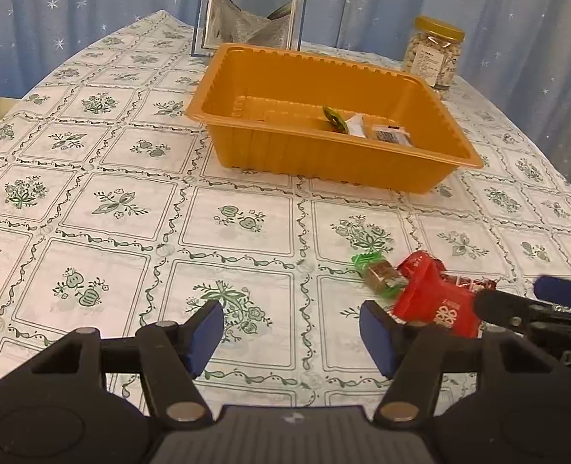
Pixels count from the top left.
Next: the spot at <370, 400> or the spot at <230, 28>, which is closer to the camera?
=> The spot at <370, 400>.
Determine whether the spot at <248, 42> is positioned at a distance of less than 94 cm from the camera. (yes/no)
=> Yes.
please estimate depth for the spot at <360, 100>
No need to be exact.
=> 45 cm.
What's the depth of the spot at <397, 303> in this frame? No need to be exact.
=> 24 cm.
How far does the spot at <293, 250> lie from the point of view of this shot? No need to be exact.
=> 27 cm.
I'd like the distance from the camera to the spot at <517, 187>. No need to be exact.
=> 41 cm.
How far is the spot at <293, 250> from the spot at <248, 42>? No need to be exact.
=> 41 cm.
